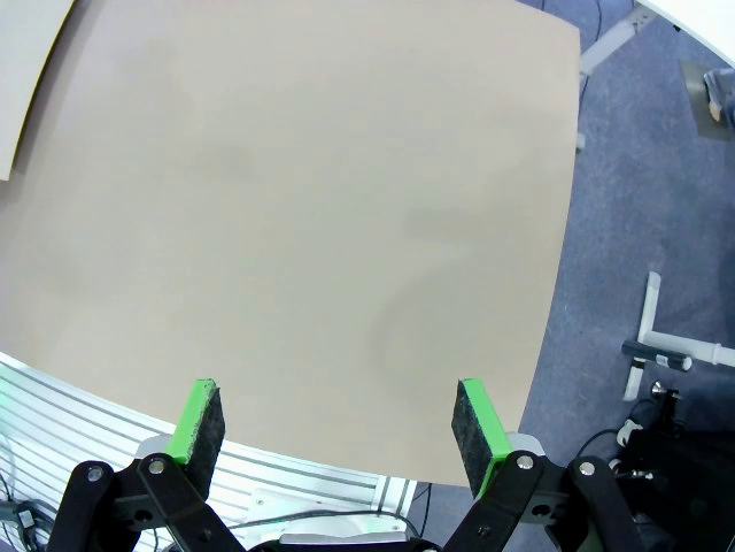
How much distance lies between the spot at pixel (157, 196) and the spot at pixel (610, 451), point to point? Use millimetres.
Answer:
My estimate is 1710 millimetres.
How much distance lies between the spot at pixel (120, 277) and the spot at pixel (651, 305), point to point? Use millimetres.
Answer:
My estimate is 1661 millimetres.
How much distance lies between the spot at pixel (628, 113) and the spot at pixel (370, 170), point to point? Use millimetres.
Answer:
My estimate is 1532 millimetres.
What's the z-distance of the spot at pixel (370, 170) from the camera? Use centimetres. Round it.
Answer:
42 centimetres, roughly.
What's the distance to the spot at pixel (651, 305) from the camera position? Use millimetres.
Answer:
Roughly 1341 millimetres.
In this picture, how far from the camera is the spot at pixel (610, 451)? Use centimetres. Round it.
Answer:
Looks like 137 centimetres.
